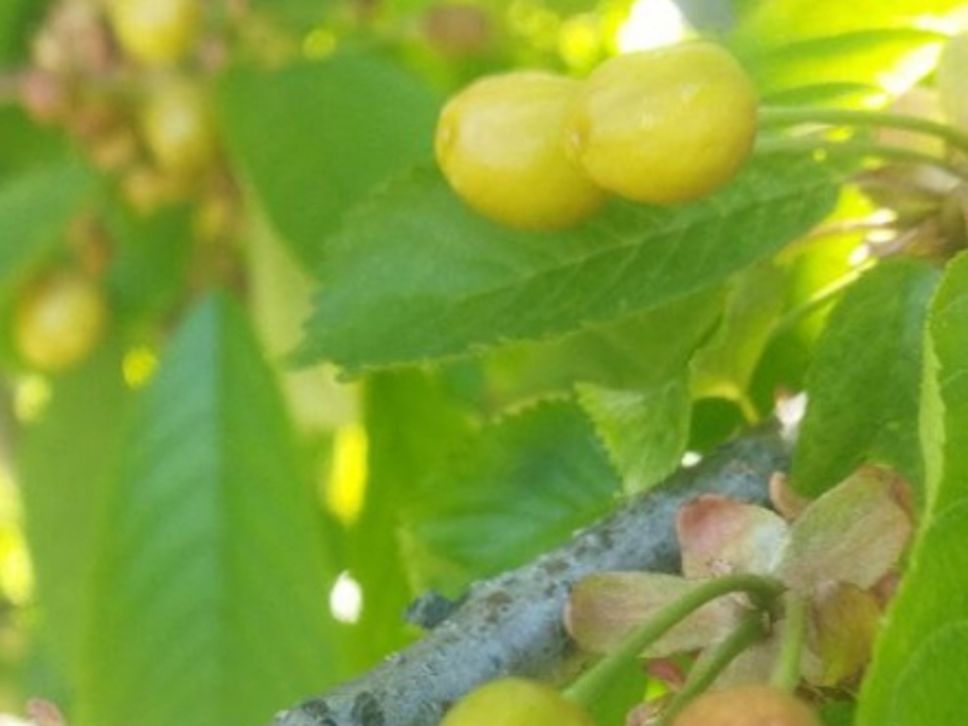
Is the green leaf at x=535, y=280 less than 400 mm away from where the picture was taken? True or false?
True
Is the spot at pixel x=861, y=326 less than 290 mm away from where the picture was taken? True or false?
True
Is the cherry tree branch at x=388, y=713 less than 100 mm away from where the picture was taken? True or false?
False
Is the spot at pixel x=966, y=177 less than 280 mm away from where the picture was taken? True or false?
True
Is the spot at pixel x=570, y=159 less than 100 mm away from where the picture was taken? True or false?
False
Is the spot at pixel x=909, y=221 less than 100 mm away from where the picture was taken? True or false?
False
